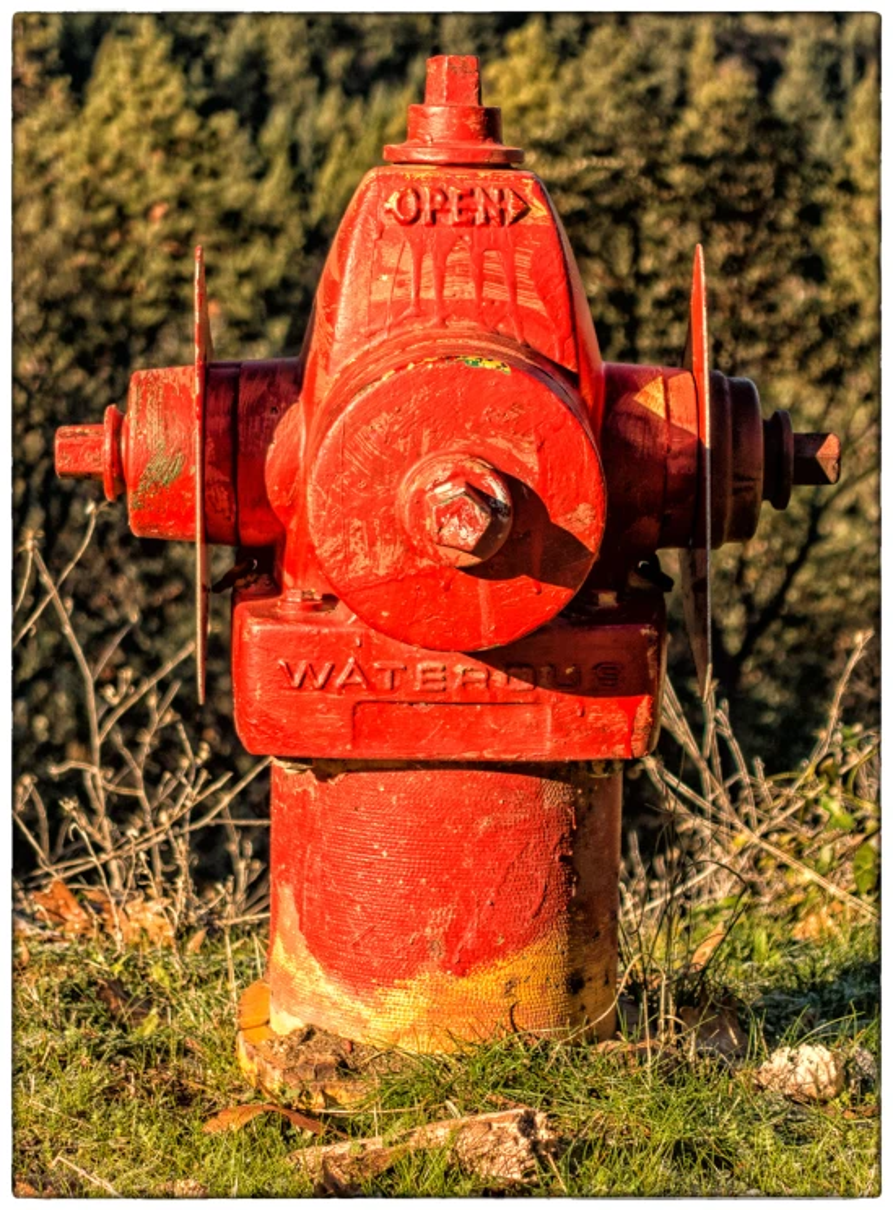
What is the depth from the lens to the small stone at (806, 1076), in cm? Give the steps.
Edges: (755, 1075), (845, 1075)
Physical span across the view ~ 16.7 cm
Span in the image = 845 - 755 = 90 px
Focal length ~ 1870 px
Depth = focal length * physical span / span in the image = 1870 * 16.7 / 90 = 347.0 cm
